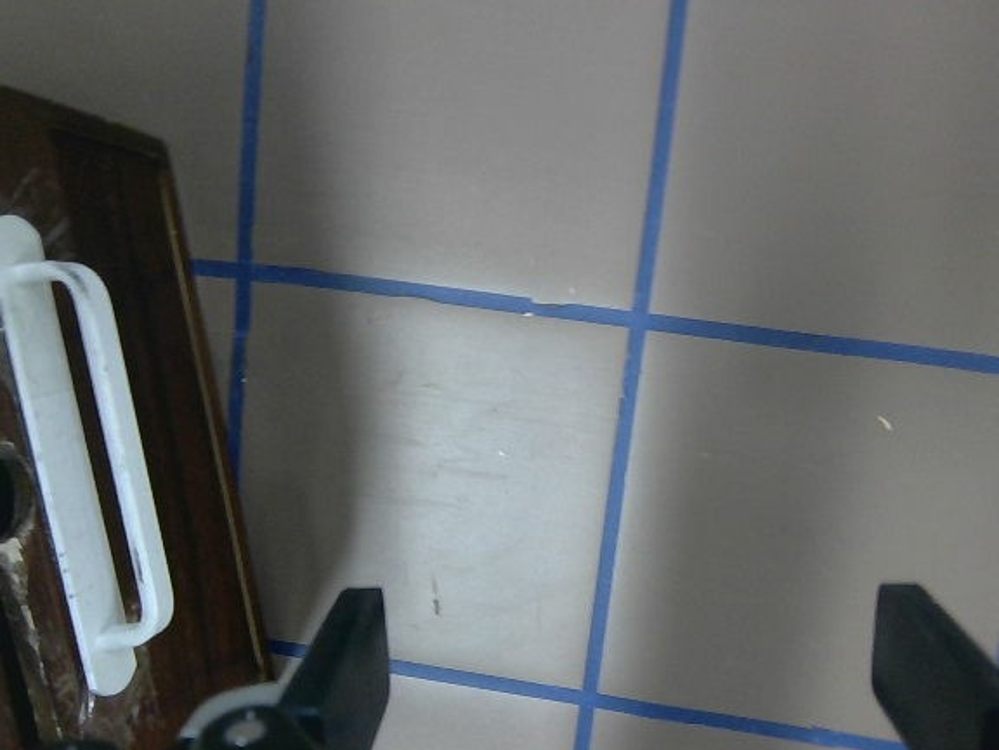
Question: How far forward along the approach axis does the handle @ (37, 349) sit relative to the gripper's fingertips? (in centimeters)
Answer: 17 centimeters

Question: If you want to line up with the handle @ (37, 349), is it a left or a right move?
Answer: left

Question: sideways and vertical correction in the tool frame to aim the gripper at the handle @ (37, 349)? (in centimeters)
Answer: 23 centimeters to the left, 3 centimeters up

